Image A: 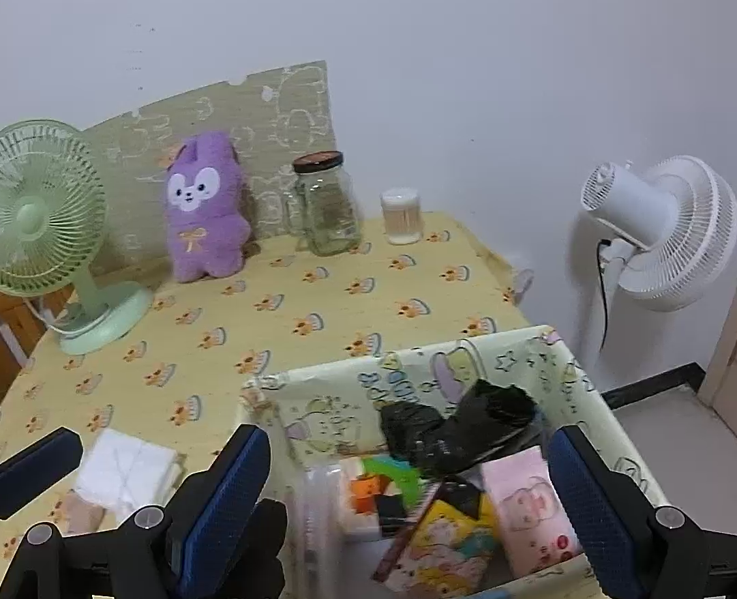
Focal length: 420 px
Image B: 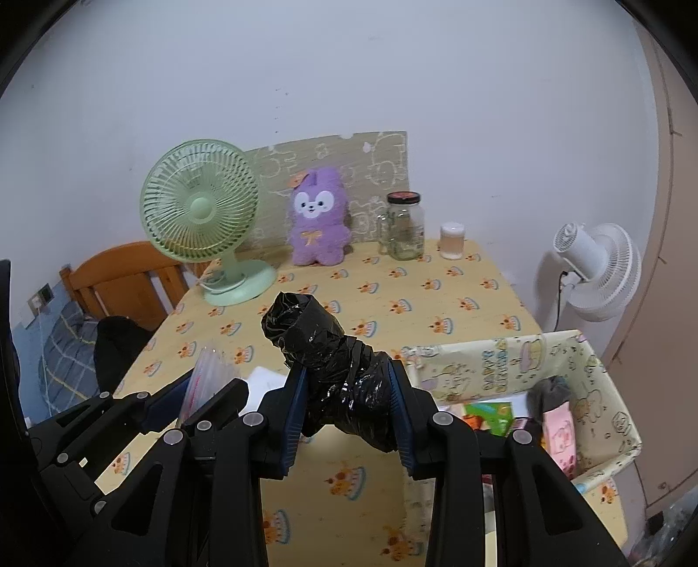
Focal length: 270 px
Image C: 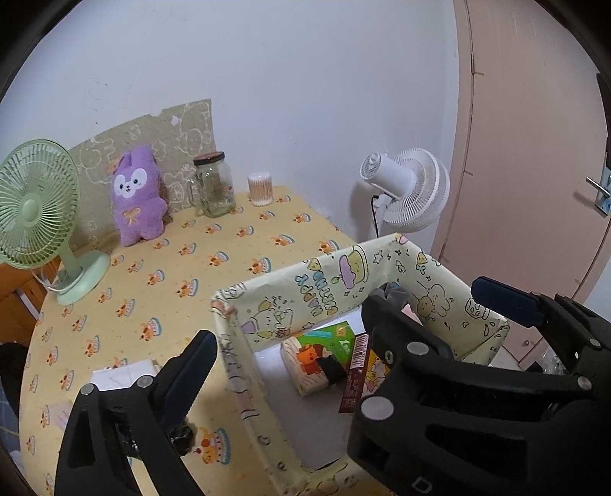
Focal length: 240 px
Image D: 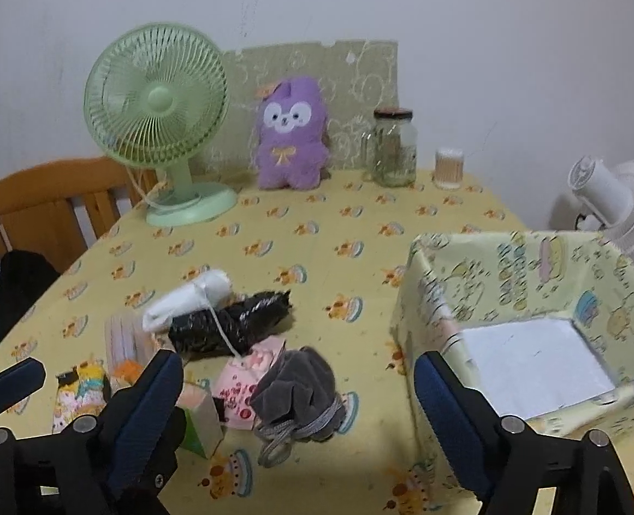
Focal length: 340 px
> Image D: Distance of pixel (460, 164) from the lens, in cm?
56.5 centimeters
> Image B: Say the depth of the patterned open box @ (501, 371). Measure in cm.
22.5 centimeters
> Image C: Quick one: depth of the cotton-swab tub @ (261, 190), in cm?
51.5 centimeters
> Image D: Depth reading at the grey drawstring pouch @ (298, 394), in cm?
18.5 centimeters
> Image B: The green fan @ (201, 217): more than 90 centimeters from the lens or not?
Nope
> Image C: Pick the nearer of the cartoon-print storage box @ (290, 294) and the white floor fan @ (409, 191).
The cartoon-print storage box
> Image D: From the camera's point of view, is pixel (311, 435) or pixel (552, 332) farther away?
Pixel (552, 332)
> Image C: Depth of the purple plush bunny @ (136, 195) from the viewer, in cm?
38.8 centimeters
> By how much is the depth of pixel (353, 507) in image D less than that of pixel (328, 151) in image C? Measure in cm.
51.0 centimeters
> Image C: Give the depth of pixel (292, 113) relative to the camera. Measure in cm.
54.8 centimeters
